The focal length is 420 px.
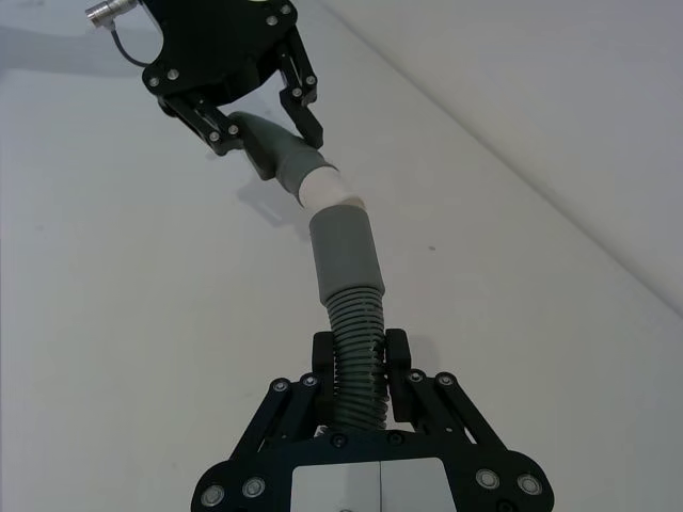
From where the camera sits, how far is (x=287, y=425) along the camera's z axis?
129 mm

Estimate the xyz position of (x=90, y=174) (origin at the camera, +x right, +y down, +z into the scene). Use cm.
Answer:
(-21.4, -6.9, 35.1)

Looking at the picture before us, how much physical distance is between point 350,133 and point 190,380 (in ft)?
0.994

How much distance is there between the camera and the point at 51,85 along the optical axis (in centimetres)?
41.8

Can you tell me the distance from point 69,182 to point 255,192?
15.1 centimetres

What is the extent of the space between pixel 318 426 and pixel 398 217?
26.0cm

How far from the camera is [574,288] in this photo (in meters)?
0.353

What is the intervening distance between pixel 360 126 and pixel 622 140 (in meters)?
0.250

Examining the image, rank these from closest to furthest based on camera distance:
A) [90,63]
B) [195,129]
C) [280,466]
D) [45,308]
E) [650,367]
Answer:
1. [280,466]
2. [195,129]
3. [45,308]
4. [650,367]
5. [90,63]

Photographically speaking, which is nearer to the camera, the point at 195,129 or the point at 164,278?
the point at 195,129

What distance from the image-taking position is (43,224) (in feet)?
1.029

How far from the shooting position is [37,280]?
11.20 inches

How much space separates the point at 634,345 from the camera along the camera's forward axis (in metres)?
0.325

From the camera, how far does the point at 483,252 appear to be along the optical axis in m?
0.365

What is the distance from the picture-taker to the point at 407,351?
0.514 ft

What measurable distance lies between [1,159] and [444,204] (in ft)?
1.275

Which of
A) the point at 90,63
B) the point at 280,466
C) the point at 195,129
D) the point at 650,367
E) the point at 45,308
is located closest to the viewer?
the point at 280,466

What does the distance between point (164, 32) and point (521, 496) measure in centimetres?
24.8

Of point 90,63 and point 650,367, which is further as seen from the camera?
point 90,63

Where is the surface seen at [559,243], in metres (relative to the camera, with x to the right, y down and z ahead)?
(0.200, -0.011, 0.386)

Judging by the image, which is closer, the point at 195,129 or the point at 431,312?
the point at 195,129

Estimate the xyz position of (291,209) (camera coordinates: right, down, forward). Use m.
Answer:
(-0.044, -0.040, 0.361)

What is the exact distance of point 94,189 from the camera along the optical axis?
0.342 metres
